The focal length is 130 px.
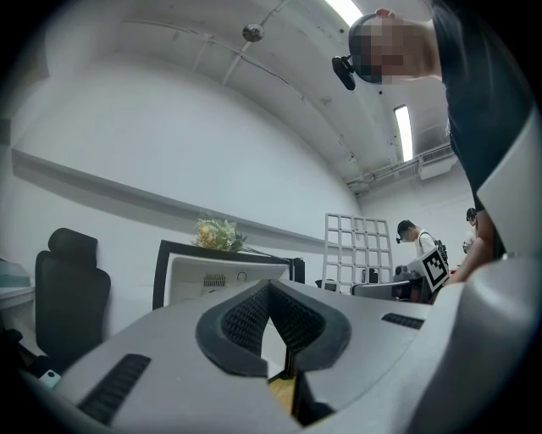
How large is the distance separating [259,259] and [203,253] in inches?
6.05

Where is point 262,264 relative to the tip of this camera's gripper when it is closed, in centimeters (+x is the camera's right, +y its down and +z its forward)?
(-2.8, 8.2, 23.6)

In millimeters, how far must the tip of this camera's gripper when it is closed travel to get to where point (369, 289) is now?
189

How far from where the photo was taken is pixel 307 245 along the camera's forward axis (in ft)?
4.529

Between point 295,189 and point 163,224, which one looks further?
point 295,189

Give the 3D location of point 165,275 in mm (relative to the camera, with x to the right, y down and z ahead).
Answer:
(-190, 110, 184)

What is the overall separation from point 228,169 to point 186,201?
0.385 metres

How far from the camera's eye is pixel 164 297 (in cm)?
17.0

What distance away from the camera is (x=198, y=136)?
79.4 centimetres

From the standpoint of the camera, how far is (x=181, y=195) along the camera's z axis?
65.5cm

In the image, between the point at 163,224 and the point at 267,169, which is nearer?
the point at 163,224

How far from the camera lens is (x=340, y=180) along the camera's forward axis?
7.747ft

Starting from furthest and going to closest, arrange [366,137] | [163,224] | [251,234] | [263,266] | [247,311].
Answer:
[366,137] → [251,234] → [163,224] → [263,266] → [247,311]

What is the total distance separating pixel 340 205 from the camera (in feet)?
6.759

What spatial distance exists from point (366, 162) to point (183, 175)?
3.074 m

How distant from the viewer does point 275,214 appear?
1.080 metres

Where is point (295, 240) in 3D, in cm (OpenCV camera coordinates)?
(27.5, 24.8, 127.6)

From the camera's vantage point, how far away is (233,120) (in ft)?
3.391

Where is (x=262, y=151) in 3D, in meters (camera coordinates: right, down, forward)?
(-0.060, -0.638, 1.175)

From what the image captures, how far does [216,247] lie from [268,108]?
188.1cm

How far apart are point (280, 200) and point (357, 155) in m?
2.152

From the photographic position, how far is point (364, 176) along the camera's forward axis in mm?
2241

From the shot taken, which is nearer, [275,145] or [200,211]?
[200,211]

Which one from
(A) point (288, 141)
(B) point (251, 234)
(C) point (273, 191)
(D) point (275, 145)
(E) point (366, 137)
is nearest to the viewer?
(B) point (251, 234)

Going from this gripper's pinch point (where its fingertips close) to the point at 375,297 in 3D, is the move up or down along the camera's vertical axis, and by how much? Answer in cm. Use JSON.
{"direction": "down", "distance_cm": 8.4}

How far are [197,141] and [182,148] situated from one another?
0.137 metres

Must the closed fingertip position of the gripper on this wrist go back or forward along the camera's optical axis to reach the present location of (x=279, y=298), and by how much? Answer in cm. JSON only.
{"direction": "back", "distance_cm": 2.2}
